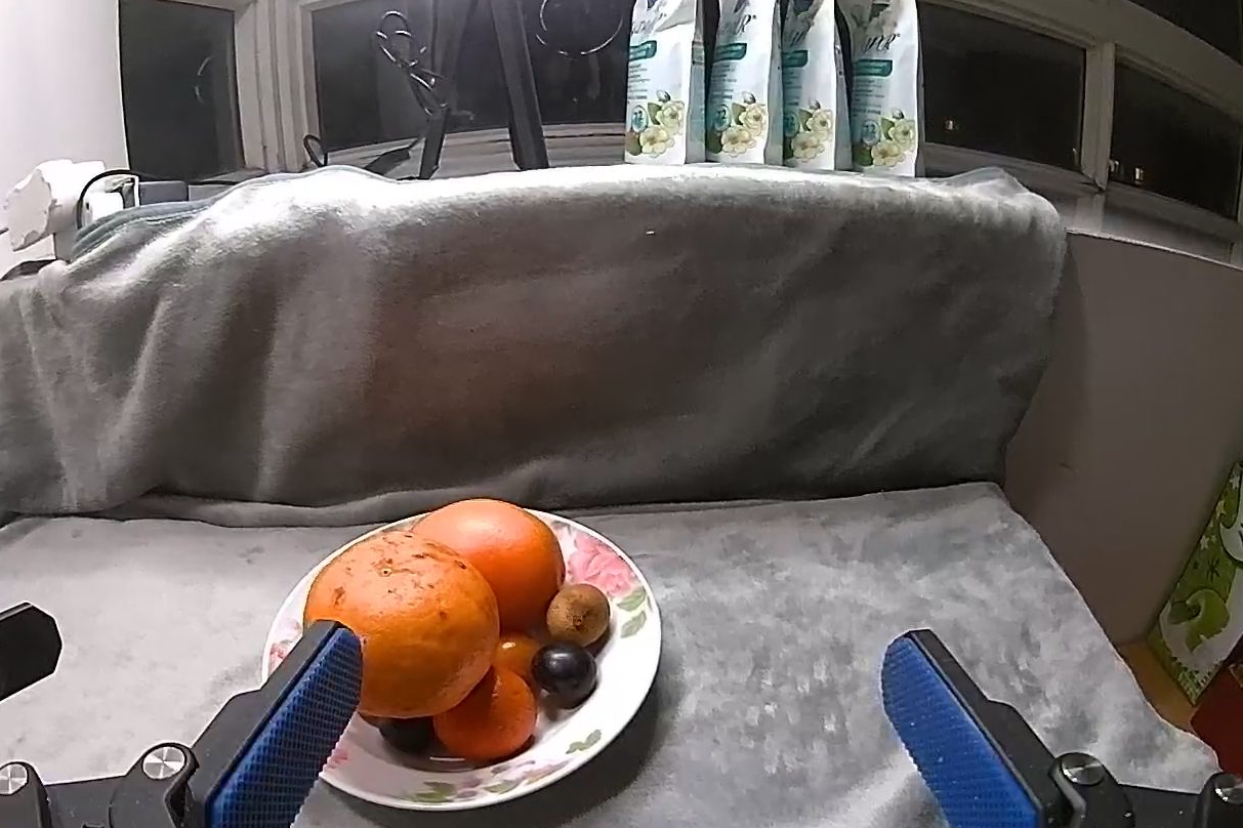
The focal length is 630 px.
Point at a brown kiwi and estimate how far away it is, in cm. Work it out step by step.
Pixel: (579, 612)
Endpoints: (548, 607), (610, 620)
Size in pixels = sqrt((610 - 548)^2 + (620 - 607)^2) = 63 px
True size: about 2.8 cm
Distance = focal length * true size / size in pixels = 630 * 2.8 / 63 = 28.0 cm
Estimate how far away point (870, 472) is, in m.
0.383
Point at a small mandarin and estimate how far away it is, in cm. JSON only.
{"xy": [489, 714], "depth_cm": 22.0}
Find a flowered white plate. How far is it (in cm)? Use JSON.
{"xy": [632, 648], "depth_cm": 26.1}
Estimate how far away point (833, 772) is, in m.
0.221
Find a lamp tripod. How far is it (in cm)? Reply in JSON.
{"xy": [516, 60], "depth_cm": 35.1}
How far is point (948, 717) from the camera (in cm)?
8.6
